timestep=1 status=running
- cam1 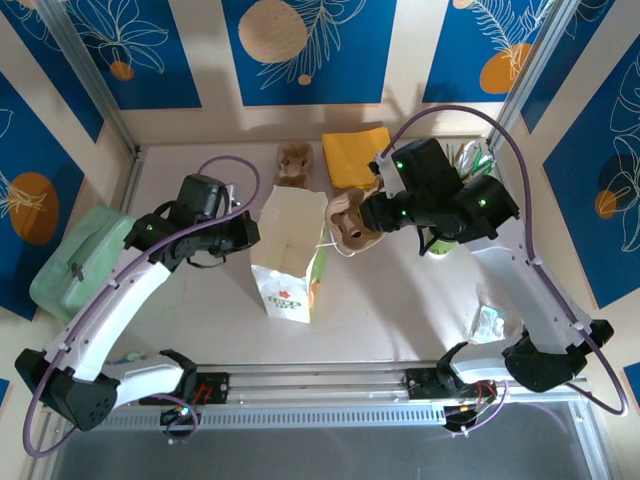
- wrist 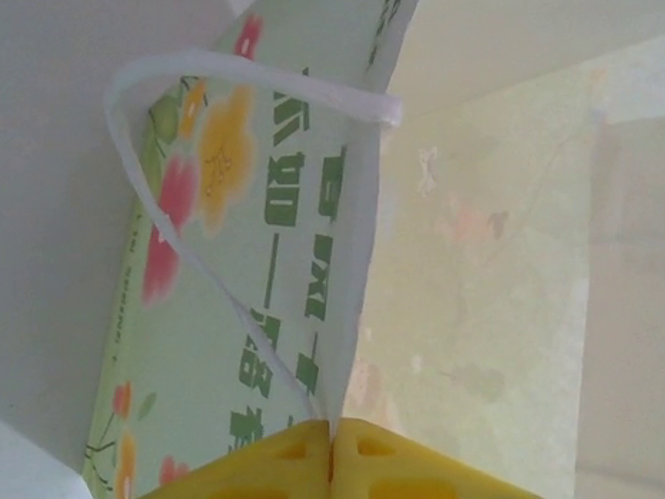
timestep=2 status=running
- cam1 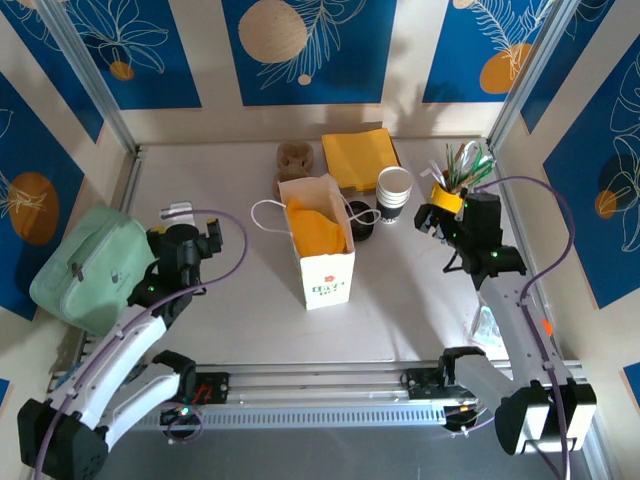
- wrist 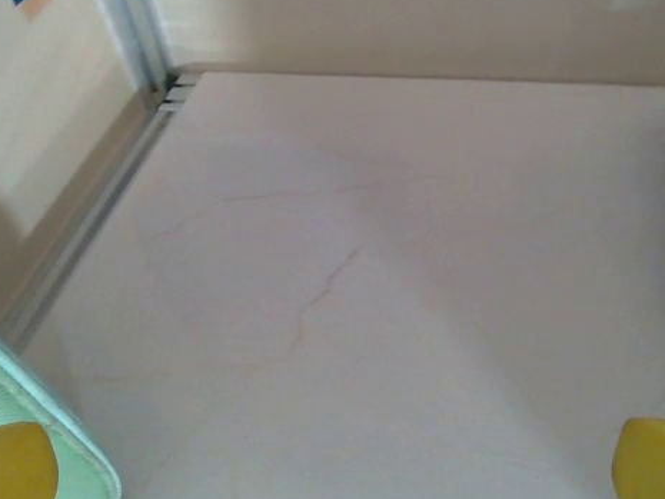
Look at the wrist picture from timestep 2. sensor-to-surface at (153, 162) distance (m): 0.495
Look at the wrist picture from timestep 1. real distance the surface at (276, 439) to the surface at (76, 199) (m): 0.258
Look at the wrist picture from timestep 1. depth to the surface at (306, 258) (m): 0.113
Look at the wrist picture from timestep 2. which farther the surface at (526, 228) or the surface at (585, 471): surface at (526, 228)
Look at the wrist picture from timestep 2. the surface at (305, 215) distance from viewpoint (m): 0.432
